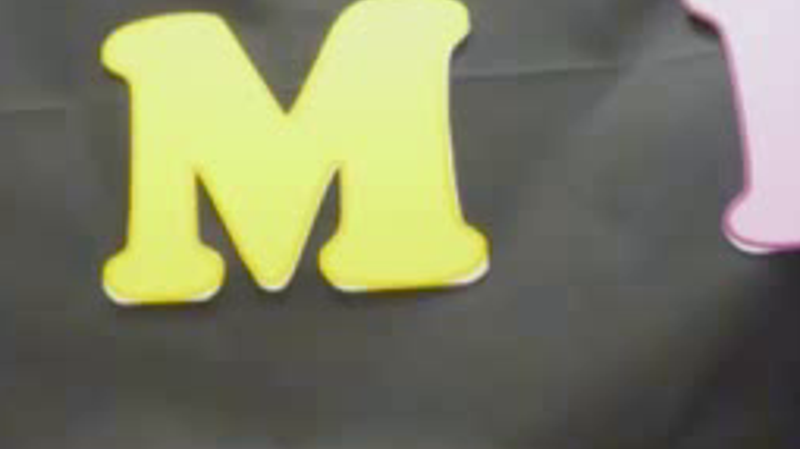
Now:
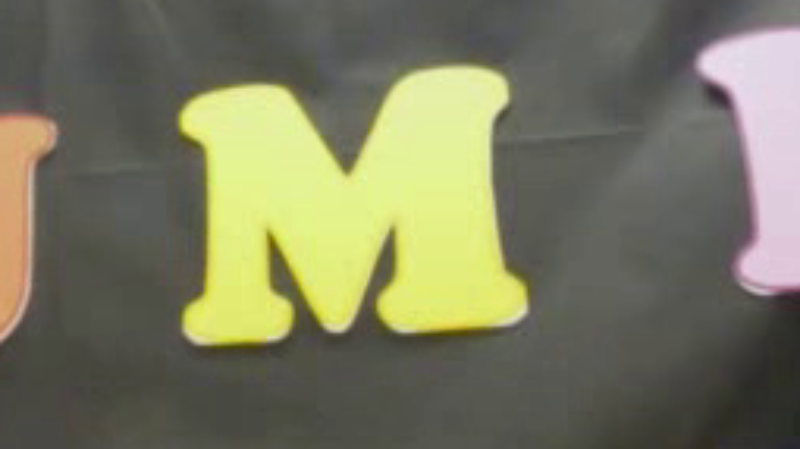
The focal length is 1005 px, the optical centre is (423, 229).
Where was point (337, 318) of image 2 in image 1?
[274, 274]
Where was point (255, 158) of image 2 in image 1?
[185, 94]
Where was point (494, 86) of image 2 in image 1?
[452, 14]
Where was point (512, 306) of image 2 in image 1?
[471, 261]
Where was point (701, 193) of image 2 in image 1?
[684, 137]
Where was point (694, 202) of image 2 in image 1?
[677, 147]
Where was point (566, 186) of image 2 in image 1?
[532, 127]
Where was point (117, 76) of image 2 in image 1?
[36, 6]
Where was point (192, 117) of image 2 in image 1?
[116, 49]
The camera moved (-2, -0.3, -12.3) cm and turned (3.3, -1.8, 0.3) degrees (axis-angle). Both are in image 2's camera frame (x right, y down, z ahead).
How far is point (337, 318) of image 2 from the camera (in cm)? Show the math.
Match in image 1: (274, 274)
Lens distortion: too large to triangulate
Depth ≈ 101.7 cm
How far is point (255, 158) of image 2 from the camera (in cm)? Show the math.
Match in image 1: (185, 94)
Lens distortion: too large to triangulate
Depth ≈ 105.6 cm
